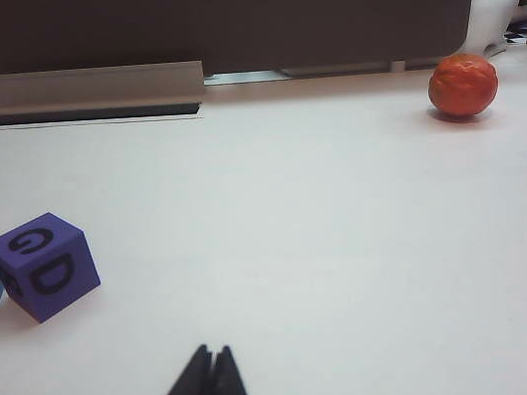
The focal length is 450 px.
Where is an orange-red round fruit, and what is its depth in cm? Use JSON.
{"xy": [463, 83], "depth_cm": 53.5}
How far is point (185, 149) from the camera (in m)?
0.564
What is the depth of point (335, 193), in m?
0.445
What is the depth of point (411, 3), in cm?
69.5
